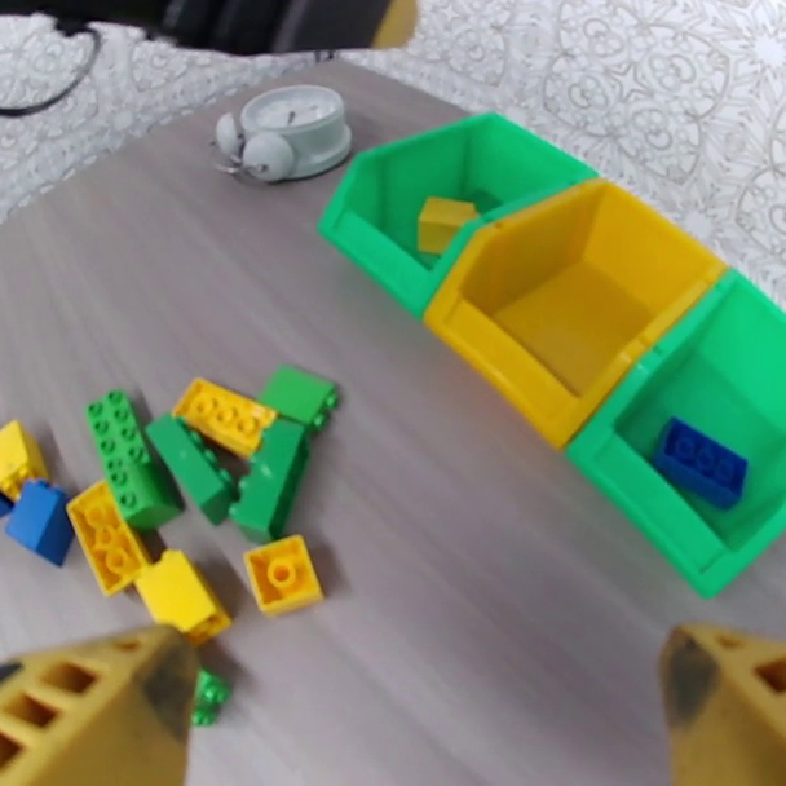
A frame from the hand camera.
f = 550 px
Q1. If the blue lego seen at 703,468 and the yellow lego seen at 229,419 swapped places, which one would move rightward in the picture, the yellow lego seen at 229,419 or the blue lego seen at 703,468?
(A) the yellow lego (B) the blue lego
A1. (A)

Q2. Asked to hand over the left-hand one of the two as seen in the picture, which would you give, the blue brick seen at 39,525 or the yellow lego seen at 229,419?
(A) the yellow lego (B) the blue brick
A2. (B)

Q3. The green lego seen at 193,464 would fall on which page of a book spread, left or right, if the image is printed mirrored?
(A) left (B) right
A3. (B)

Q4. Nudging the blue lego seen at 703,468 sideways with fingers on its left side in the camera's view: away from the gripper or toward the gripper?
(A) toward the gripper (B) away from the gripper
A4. (B)

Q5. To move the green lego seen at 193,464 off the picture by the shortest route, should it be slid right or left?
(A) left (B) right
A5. (A)

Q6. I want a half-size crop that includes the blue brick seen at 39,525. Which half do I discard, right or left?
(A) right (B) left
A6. (A)

